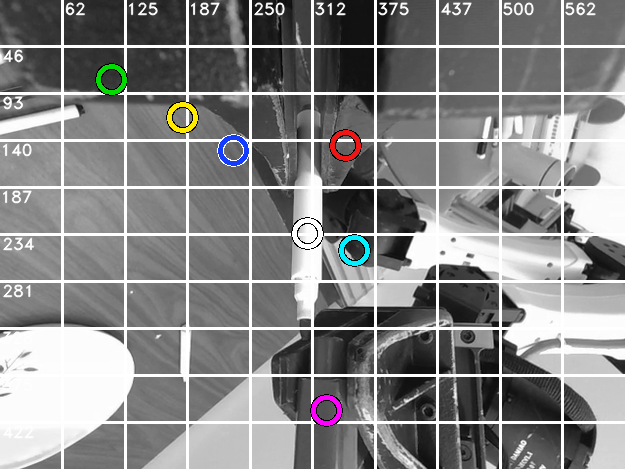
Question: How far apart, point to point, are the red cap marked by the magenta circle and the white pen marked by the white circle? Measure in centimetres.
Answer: 4.9

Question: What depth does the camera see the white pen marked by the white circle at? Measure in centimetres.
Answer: 11.7

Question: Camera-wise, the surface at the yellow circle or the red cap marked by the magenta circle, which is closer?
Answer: red cap marked by the magenta circle

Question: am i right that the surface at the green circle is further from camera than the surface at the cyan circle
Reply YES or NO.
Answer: NO

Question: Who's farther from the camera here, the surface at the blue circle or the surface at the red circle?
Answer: surface at the blue circle

